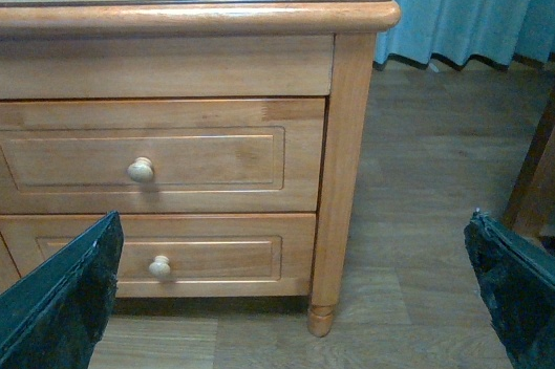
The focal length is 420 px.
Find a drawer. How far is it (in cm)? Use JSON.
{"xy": [215, 155], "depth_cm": 43.6}
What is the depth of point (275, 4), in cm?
34.9
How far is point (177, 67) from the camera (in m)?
0.383
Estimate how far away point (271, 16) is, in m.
0.347
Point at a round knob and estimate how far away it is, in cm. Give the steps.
Pixel: (141, 171)
Opposite edges: (127, 169), (153, 169)
Span in pixels = 153 - 127 = 26 px
Actual span ≈ 2.6 cm
Depth = focal length * actual span / span in pixels = 420 * 2.6 / 26 = 42.0 cm
